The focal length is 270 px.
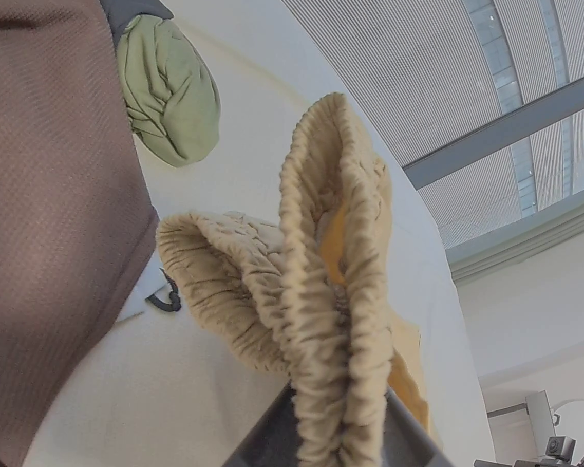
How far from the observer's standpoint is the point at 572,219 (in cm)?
121.5

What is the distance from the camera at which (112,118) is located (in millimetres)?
136

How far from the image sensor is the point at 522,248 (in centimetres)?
149.3

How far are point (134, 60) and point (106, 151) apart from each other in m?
0.082

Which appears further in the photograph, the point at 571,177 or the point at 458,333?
the point at 571,177

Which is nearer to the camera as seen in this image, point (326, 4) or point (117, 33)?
point (117, 33)

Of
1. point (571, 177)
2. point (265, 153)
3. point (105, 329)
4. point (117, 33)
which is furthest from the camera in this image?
point (571, 177)

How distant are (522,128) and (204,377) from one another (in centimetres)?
162.3

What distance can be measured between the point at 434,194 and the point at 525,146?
0.617m

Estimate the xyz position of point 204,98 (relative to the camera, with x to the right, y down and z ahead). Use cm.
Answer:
(-7.2, -10.6, 19.6)

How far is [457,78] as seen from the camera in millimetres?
1007

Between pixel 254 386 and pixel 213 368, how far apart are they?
0.119ft

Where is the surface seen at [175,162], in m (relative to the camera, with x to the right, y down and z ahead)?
(-0.090, -0.054, 0.197)

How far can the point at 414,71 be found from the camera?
1030mm

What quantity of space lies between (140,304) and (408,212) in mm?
864

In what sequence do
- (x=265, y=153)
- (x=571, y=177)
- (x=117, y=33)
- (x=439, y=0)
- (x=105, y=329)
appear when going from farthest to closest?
(x=571, y=177) → (x=439, y=0) → (x=265, y=153) → (x=117, y=33) → (x=105, y=329)

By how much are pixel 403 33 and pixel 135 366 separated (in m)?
1.340

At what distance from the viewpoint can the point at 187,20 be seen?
26.1 cm

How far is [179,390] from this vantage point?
0.455 feet

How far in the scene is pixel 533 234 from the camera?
4.494 feet

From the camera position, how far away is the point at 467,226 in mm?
1604

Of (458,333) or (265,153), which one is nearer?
(265,153)

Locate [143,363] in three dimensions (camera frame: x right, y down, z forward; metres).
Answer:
(-0.084, 0.071, 0.130)
